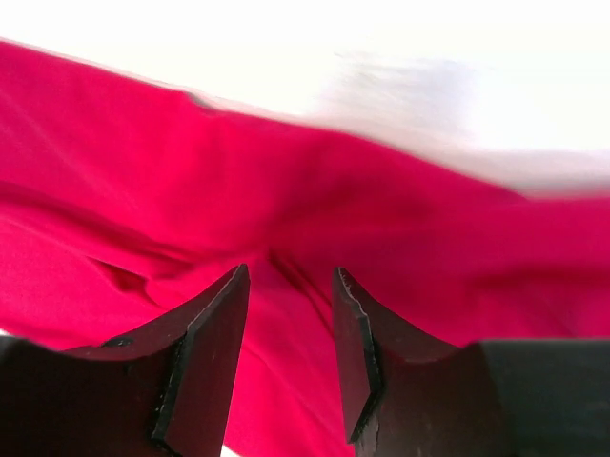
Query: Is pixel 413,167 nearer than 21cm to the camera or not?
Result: Yep.
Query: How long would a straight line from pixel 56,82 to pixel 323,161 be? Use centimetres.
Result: 15.1
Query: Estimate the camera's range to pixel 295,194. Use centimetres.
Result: 15.9
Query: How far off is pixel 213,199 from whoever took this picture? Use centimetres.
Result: 17.3
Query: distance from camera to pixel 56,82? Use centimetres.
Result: 19.1
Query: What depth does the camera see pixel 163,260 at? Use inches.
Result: 7.6
